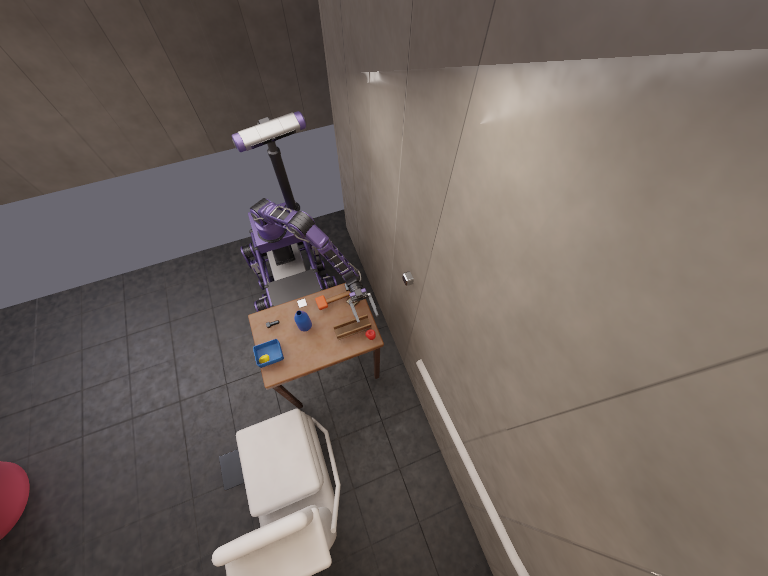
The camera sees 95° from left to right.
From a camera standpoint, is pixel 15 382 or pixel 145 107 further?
pixel 145 107

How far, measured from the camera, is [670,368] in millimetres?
479

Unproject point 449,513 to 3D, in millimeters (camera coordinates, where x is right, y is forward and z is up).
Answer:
(386, 2082, -1328)

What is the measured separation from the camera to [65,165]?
297.7 centimetres

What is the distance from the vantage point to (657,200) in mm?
422

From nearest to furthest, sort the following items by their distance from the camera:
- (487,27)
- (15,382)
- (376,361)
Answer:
1. (487,27)
2. (376,361)
3. (15,382)

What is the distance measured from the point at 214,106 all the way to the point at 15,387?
2.524m

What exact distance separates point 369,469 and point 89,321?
89.69 inches

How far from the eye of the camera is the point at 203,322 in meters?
2.599

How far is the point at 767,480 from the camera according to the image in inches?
15.99

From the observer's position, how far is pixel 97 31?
2.341 metres

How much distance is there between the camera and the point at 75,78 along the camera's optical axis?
2.507m

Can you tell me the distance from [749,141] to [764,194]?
0.166 ft

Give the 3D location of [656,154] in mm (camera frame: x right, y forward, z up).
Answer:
(313, 406, 153)

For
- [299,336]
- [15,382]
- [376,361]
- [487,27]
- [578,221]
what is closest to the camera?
[578,221]

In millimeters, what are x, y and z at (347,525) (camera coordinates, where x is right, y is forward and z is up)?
(-211, 2046, -1374)

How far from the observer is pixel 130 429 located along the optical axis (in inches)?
88.94

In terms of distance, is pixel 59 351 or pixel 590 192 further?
pixel 59 351

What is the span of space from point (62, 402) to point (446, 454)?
2507 mm

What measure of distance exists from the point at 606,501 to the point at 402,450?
1.660m

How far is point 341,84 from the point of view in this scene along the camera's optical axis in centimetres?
163.9

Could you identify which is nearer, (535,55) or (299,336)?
(535,55)

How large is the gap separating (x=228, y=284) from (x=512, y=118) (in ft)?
8.464
